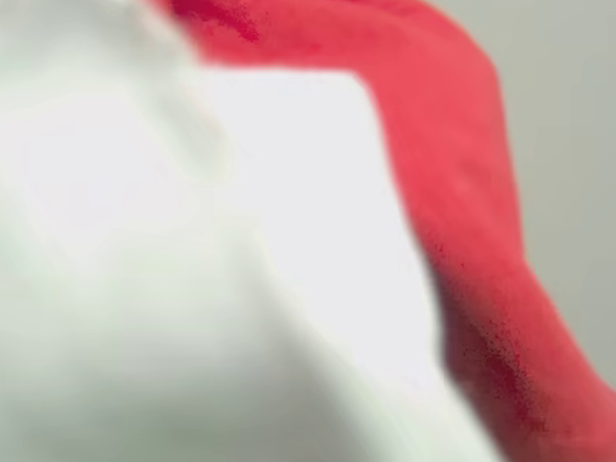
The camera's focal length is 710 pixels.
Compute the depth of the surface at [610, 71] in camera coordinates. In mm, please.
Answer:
527 mm
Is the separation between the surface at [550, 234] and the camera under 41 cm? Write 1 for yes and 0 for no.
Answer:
0
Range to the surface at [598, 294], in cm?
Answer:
58.6 cm
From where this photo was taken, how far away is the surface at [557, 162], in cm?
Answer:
56.6 cm
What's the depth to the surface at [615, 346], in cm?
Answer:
59.4 cm
